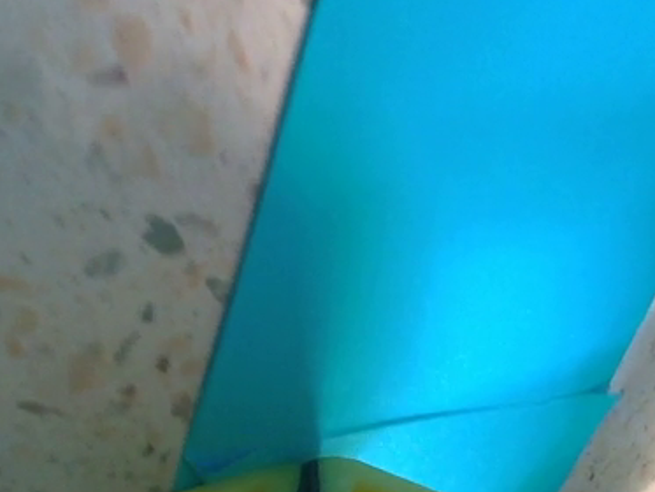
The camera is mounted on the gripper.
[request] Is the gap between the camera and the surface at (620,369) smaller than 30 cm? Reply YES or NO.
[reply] YES
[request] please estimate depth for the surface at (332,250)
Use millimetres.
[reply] 79 mm
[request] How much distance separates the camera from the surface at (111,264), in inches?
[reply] 2.4 in
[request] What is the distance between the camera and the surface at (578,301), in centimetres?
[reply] 12.3 cm
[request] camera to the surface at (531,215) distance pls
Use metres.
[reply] 0.102 m
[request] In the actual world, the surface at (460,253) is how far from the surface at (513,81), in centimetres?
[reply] 2.4 cm
